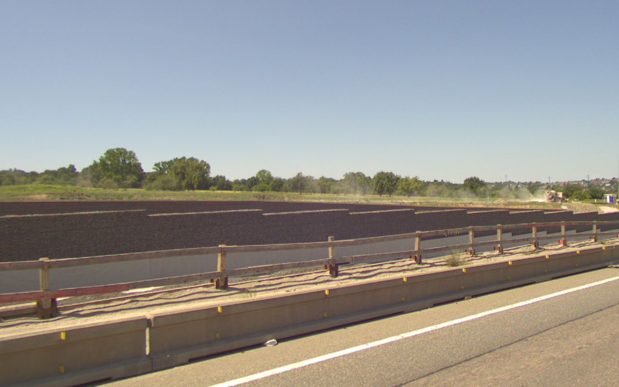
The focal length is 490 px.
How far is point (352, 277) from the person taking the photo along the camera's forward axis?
1330cm

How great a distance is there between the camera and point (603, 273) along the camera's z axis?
408 inches

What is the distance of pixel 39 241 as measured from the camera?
31.5 m

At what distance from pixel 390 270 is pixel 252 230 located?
1096 inches

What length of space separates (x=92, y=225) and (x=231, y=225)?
10.7m

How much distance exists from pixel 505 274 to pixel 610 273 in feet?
10.2

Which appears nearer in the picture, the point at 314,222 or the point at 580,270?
the point at 580,270

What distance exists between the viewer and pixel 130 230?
3502 cm

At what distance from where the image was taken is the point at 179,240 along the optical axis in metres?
37.3

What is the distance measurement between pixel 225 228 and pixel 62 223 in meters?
11.9

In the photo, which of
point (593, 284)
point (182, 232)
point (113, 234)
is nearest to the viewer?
point (593, 284)

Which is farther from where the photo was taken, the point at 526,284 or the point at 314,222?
the point at 314,222

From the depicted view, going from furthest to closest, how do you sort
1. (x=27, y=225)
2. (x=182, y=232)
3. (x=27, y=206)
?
(x=27, y=206) → (x=182, y=232) → (x=27, y=225)

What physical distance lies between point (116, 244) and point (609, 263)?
101 ft

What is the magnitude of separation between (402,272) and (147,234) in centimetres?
2584

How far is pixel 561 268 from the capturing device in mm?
10158

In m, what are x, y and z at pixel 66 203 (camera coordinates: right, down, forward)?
(-36.67, 1.46, 74.94)

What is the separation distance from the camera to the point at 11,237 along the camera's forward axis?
3059 cm

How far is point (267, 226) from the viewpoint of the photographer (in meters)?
42.2

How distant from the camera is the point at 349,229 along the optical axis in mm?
48085

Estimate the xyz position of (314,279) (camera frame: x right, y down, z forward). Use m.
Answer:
(0.14, 2.13, 12.68)

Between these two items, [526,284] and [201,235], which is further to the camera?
[201,235]

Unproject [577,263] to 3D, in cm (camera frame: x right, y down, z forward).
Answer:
(592, 148, 1080)
